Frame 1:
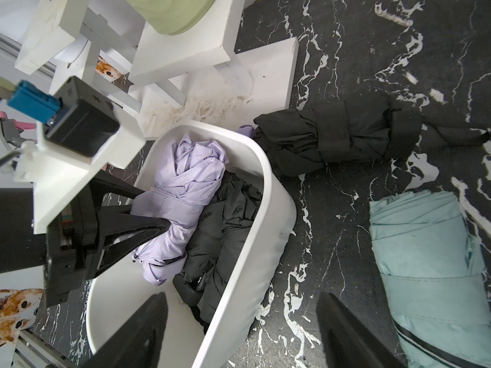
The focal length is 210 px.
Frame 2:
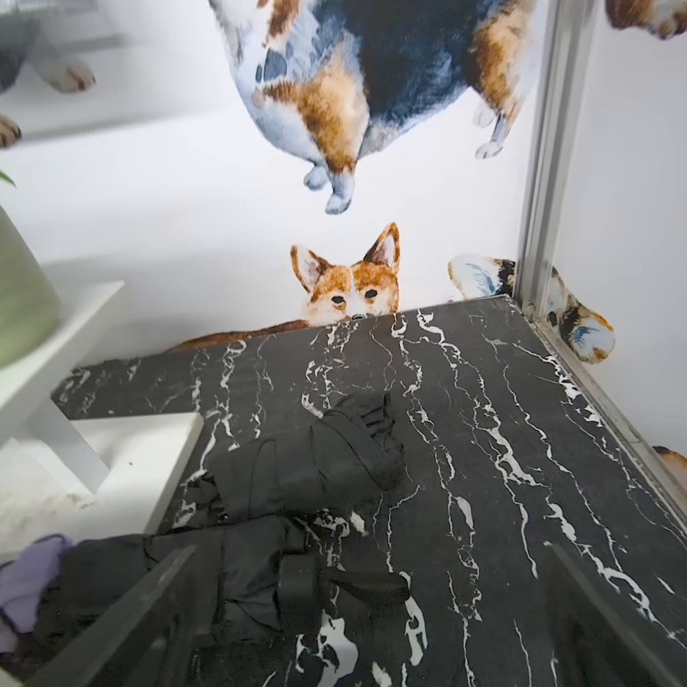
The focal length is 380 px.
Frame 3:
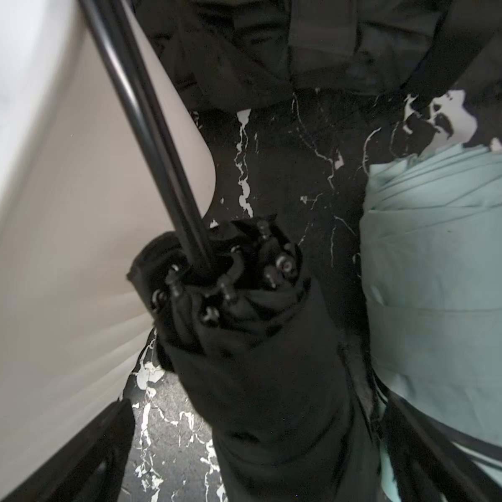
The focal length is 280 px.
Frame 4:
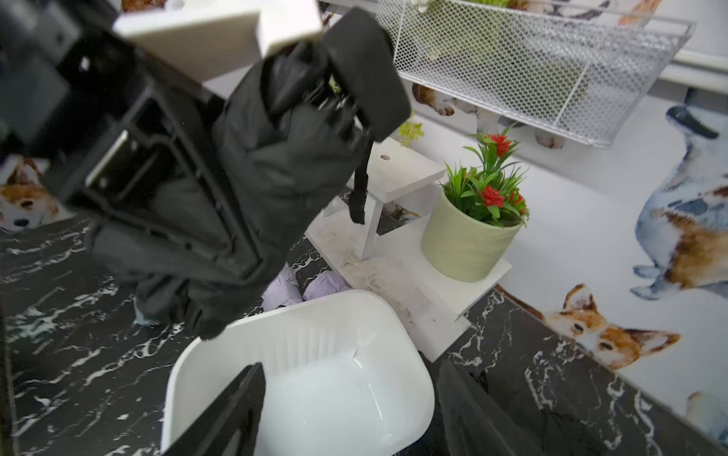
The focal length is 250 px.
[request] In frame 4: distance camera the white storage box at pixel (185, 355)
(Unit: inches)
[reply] Approx. 9.9 inches
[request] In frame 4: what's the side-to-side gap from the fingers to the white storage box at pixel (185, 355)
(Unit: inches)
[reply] Left 6.6 inches
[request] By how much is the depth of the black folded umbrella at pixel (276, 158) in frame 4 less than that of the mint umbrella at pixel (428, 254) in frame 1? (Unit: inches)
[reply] 2.0 inches
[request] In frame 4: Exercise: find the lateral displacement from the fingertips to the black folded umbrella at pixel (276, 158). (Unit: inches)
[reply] Left 1.4 inches
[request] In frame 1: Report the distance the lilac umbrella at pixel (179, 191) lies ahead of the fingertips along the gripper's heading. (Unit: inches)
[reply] Approx. 5.5 inches
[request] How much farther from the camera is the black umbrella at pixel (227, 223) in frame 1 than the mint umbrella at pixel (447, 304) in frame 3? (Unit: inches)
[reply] 5.6 inches
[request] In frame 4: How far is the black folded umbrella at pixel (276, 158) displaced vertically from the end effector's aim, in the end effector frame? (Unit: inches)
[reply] Up 2.5 inches
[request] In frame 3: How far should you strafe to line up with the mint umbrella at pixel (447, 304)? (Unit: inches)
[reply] Right 3.0 inches
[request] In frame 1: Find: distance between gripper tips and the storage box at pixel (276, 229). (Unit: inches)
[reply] Approx. 4.6 inches
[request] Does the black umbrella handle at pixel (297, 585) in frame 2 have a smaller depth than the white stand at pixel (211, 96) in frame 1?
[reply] Yes
